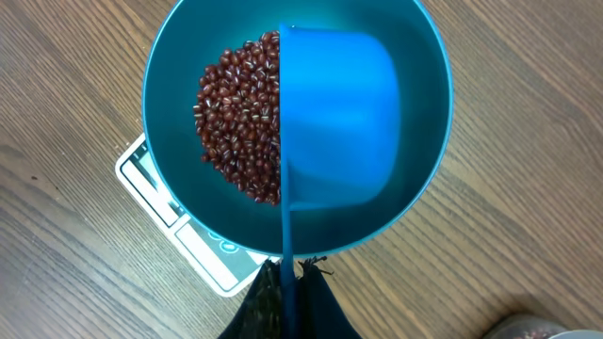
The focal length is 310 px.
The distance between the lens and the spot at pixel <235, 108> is 211 mm.
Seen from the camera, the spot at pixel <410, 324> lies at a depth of 265 mm.
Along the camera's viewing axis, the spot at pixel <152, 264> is 277 mm out.
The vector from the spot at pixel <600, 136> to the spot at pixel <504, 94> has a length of 86 mm.
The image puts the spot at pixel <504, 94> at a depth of 256 mm.
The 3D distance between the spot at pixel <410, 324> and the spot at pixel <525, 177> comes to 160 mm.
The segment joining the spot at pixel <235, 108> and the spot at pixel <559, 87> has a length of 267 mm.
